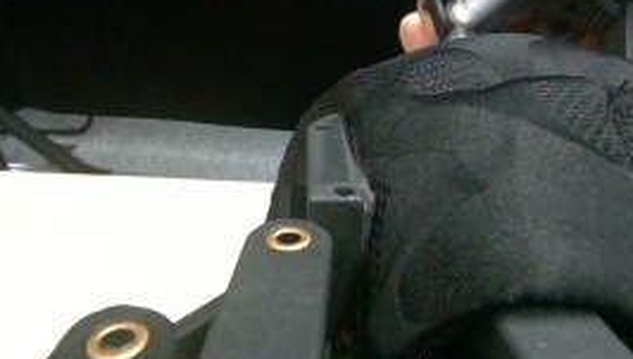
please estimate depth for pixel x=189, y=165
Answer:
60.9 inches
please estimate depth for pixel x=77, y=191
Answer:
21.0 inches
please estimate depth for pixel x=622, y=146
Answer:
3.1 inches
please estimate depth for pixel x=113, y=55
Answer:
54.6 inches
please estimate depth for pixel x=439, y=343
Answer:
2.7 inches
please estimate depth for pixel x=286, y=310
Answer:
2.5 inches
